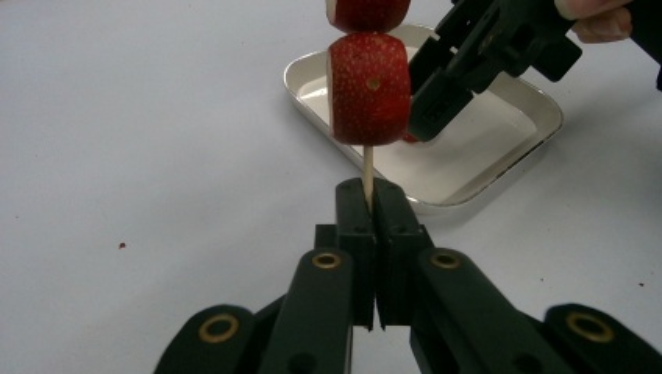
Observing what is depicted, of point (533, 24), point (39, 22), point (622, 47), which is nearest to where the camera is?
point (533, 24)

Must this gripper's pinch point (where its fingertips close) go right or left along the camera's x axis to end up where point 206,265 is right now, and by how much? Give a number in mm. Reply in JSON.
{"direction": "left", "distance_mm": 68}

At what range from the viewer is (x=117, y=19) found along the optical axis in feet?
0.939

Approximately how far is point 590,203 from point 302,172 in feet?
0.573

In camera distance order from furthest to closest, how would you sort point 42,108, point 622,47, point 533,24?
point 622,47, point 42,108, point 533,24

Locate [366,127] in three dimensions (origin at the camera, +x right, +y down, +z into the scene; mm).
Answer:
(9, -16, 88)

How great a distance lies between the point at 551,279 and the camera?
169 mm

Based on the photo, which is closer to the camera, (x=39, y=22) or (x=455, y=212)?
(x=455, y=212)

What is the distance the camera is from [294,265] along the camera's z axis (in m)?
0.163

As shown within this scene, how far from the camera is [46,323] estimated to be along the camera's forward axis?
13.9 cm

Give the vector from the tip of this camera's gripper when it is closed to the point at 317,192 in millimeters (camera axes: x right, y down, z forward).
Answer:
(-17, -5, 78)

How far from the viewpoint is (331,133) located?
96 mm

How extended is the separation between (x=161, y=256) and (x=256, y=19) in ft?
0.769

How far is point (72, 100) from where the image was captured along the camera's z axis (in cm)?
22.2

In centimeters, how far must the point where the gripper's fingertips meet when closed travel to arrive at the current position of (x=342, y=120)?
3.5

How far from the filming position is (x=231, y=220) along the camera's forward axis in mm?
176

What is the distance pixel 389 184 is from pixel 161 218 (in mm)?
128

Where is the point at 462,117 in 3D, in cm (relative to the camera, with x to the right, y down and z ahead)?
(9.3, -4.9, 23.8)

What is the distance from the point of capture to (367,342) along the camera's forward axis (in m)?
0.145

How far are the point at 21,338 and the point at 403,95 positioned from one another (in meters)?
0.173

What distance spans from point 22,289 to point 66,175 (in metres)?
0.065

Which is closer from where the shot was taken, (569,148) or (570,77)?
(569,148)

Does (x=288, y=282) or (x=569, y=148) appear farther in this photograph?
(x=569, y=148)

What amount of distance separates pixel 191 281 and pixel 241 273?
2.2 cm

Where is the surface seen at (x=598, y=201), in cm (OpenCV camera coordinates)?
(16.2, 0.9, 20.4)

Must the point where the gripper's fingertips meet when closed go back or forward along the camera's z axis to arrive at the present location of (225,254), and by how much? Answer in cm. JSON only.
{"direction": "forward", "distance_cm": 5.1}

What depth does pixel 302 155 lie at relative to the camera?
0.208 m
